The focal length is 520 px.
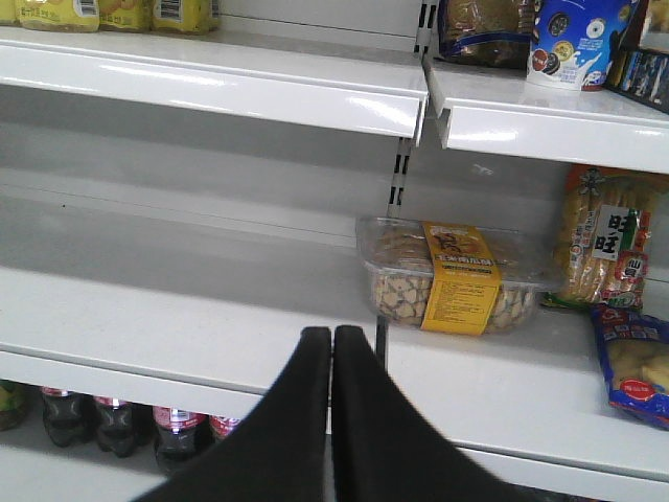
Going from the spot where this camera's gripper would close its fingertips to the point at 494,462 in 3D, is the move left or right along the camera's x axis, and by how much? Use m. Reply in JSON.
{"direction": "right", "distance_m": 0.142}

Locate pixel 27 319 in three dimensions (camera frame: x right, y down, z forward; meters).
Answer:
(-0.344, 0.090, 0.576)

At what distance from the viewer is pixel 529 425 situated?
495mm

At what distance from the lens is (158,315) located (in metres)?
0.604

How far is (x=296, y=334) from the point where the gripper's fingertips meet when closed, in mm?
485

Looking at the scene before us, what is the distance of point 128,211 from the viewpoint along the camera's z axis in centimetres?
84.6

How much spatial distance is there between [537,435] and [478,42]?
16.01 inches

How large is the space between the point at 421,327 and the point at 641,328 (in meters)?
0.253

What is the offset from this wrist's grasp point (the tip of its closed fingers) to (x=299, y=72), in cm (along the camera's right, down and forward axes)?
(-2.9, -15.9, 27.9)

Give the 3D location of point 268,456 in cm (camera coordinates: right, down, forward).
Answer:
(-0.9, 2.8, 6.7)

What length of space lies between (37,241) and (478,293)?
61.5 cm

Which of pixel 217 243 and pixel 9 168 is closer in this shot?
pixel 217 243

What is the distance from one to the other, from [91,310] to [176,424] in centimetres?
20.5

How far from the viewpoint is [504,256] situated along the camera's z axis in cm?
61.9

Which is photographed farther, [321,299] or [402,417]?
[321,299]

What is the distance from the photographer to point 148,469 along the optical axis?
0.755 m

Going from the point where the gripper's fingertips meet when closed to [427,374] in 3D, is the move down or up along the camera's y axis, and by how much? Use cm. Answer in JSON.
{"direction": "down", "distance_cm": 11.5}

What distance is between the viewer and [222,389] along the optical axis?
1.677ft

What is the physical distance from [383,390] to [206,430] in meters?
0.714

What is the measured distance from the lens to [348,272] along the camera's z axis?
2.434 feet

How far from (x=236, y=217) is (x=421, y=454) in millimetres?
776

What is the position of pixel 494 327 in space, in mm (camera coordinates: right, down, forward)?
(188, 106, 614)

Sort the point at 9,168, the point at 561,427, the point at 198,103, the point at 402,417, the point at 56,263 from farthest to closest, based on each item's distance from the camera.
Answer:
the point at 9,168 > the point at 56,263 > the point at 561,427 > the point at 198,103 > the point at 402,417

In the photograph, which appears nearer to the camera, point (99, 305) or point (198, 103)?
point (198, 103)

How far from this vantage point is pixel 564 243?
696 millimetres

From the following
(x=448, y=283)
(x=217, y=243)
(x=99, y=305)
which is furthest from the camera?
(x=217, y=243)

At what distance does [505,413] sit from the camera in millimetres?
507
